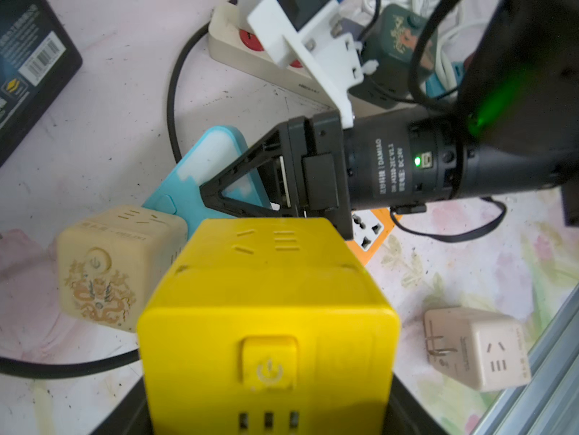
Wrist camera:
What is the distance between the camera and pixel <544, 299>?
It's about 13.5 inches away.
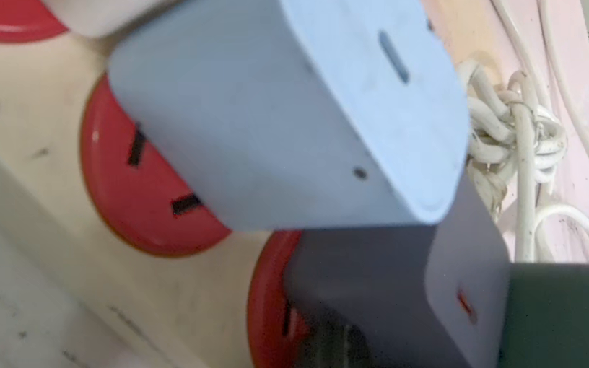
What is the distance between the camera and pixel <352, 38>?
It's about 2.4 inches away.
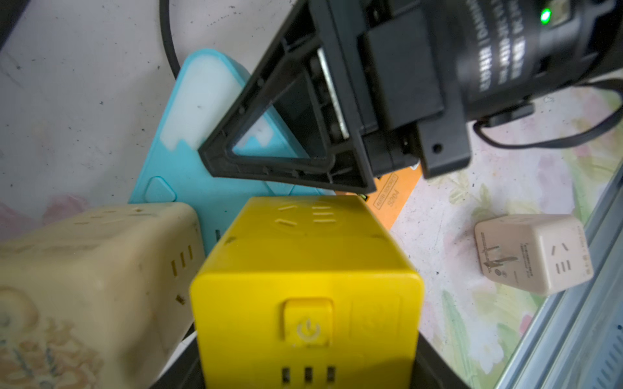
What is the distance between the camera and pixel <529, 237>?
It's about 7.4 inches away.
